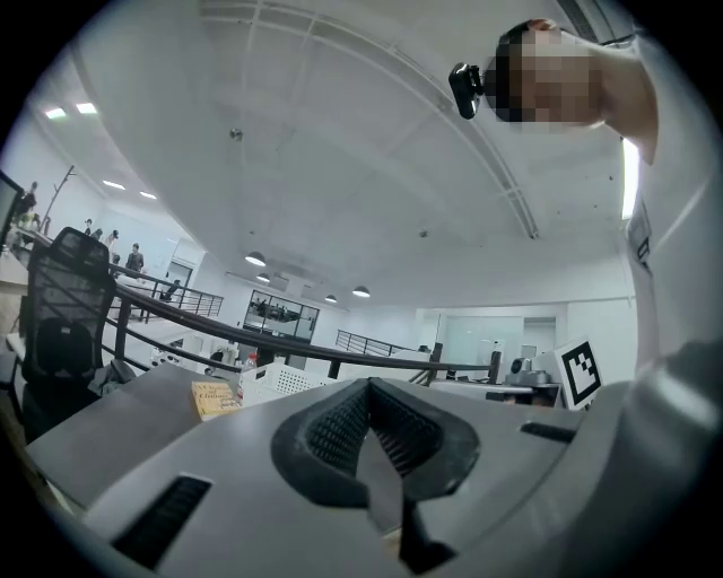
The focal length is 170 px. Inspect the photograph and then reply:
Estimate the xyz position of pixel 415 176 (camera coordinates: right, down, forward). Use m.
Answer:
(0.795, -1.726, 2.266)

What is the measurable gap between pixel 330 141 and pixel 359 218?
1.731 m

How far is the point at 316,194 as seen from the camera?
10.089 ft

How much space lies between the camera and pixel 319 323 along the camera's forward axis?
240.47 inches

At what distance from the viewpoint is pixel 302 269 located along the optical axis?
620.4 centimetres

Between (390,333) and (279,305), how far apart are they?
157.75 inches

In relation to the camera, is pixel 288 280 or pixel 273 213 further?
pixel 288 280

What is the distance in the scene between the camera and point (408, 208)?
116.56 inches

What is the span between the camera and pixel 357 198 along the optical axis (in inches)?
118.07

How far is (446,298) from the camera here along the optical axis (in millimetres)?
3755

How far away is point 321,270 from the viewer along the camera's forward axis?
20.586 ft

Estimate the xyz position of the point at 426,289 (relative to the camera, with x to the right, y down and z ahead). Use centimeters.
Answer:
(163.5, 1.3, 423.9)

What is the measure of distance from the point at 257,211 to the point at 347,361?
4430 millimetres

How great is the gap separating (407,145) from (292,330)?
609.9 centimetres

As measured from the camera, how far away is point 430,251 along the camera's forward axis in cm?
410.4

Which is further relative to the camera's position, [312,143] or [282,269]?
[282,269]

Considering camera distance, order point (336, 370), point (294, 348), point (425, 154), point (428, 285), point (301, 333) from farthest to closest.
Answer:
1. point (301, 333)
2. point (428, 285)
3. point (425, 154)
4. point (336, 370)
5. point (294, 348)

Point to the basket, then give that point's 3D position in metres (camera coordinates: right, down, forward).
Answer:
[278,378], at (-0.350, 0.372, 0.613)
